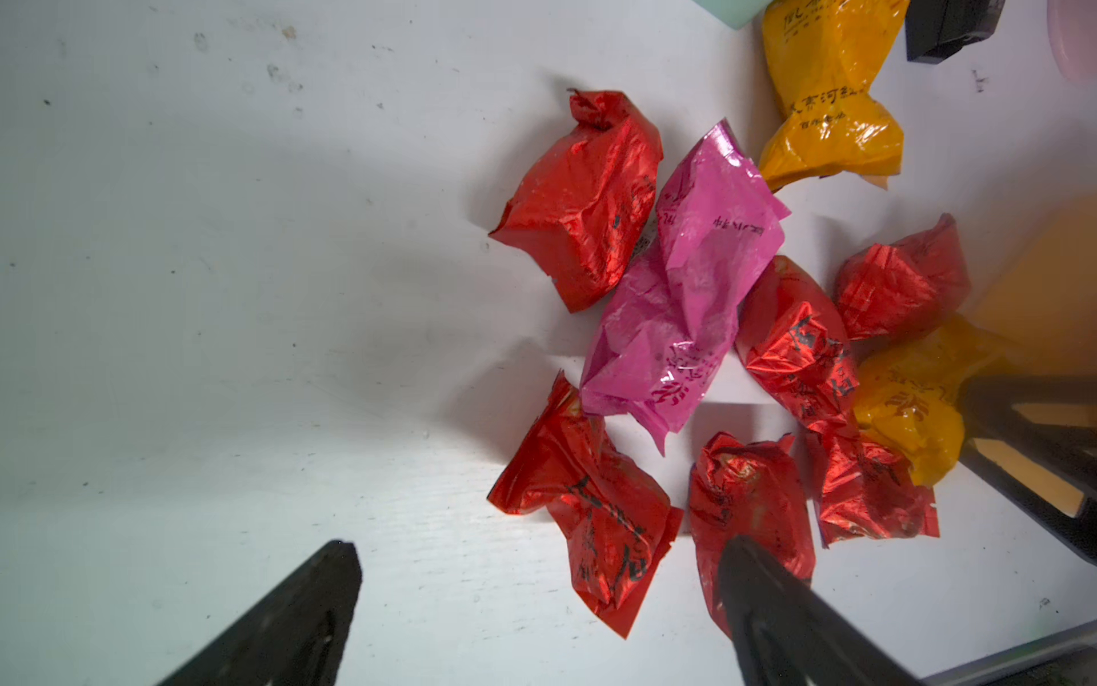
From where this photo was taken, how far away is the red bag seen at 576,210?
Close to 141 millimeters.
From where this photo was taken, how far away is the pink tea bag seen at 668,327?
Close to 146 millimeters.
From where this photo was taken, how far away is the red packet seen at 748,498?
Close to 178 millimeters.
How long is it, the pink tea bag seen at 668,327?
Looks like 114 millimeters.
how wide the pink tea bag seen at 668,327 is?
Somewhere near 48 millimeters.
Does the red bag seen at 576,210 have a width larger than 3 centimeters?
yes
